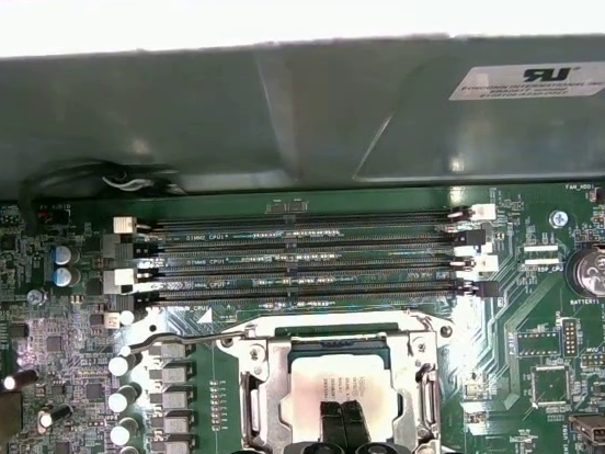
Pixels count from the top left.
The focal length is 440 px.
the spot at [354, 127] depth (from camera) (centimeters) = 11
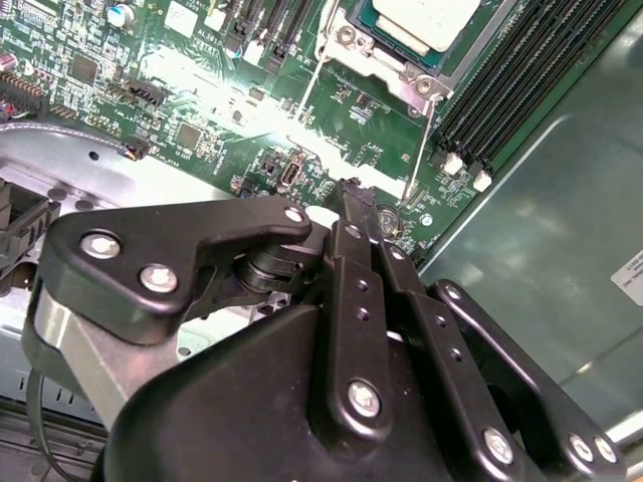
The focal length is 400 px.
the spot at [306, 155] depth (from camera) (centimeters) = 22
